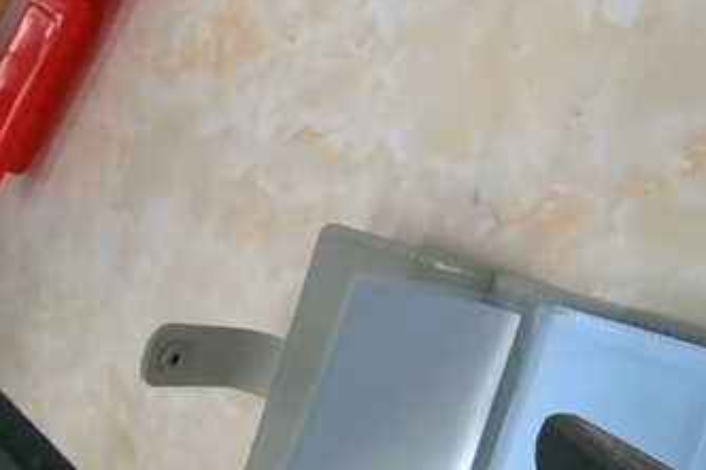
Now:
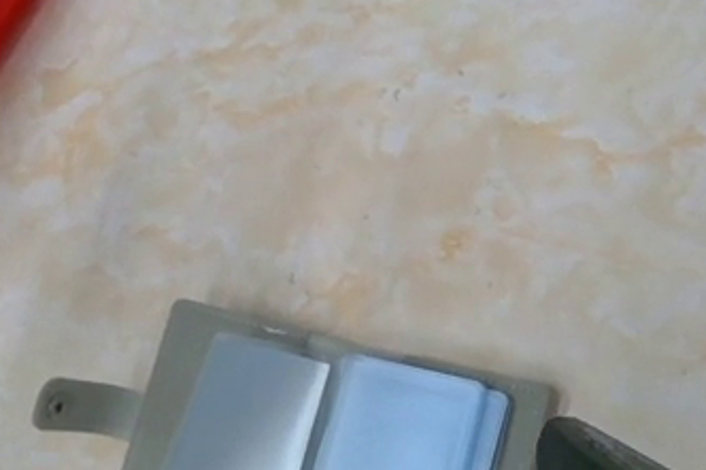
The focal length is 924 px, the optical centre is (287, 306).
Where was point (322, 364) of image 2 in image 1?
[510, 315]
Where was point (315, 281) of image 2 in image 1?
[507, 201]
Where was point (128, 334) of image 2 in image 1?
[279, 263]
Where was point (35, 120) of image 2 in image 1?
[185, 2]
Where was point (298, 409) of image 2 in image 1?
[476, 374]
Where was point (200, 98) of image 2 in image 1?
out of view
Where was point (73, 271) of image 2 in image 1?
[221, 182]
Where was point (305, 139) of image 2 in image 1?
[499, 8]
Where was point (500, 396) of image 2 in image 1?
out of view
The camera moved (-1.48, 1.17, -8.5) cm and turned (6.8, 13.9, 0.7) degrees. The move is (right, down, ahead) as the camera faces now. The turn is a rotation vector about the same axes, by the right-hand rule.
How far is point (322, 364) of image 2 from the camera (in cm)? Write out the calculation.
In image 1: (510, 315)
Lens distortion: small
Corrected for the turn = (510, 315) rotated by (-6.8, -13.9, -0.7) degrees = (283, 423)
Parallax in y = 423 - 364 = 59 px
Pixels from centre = 423 - 306 = 117 px
Depth = (focal length * move down - pixels from centre * move ahead) / parallax = (924 * 1.17 - 117 * (-8.5)) / 59 = (1081.08 - (-994.5)) / 59 = 2075.58 / 59 = 35.2 cm
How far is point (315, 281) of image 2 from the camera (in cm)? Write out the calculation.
In image 1: (507, 201)
Lens distortion: small
Corrected for the turn = (507, 201) rotated by (-6.8, -13.9, -0.7) degrees = (277, 312)
Parallax in x = 277 - 315 = -38 px
Pixels from centre = 277 - 287 = -10 px
Depth = (focal length * move right - pixels from centre * move ahead) / parallax = (924 * (-1.48) - (-10) * (-8.5)) / (-38) = (-1367.52 - 85) / (-38) = -1452.52 / (-38) = 38.2 cm
